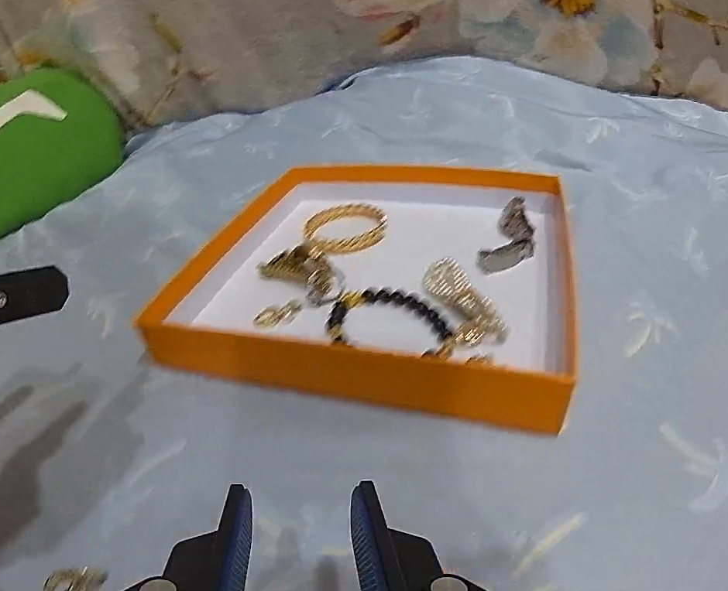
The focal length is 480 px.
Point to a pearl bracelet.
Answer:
[461,296]

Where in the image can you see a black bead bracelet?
[387,312]

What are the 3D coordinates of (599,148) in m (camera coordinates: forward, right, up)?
(0.383, 0.213, 0.140)

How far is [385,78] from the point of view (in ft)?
1.67

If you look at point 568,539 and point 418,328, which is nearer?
point 568,539

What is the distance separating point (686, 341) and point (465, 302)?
0.415ft

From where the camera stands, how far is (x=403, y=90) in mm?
483

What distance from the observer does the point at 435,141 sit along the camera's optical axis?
43.5cm

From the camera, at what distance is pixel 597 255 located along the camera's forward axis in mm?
285

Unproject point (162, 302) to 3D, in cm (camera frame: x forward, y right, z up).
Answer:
(24.4, -10.8, -0.1)

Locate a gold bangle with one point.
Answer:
(348, 227)

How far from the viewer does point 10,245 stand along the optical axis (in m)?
0.46

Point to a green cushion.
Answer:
(4,161)

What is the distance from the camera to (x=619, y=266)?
274mm

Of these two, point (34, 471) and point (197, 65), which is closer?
point (34, 471)

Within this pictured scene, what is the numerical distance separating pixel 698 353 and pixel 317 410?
200mm

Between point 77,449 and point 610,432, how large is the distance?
0.25 metres

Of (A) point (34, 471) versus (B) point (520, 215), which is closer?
(A) point (34, 471)

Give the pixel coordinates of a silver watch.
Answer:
[518,244]

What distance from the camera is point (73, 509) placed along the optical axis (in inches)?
6.53

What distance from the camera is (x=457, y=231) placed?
12.66 inches

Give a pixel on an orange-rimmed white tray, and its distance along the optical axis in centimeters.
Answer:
(352,370), 19.4 centimeters

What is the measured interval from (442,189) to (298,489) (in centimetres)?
25.1
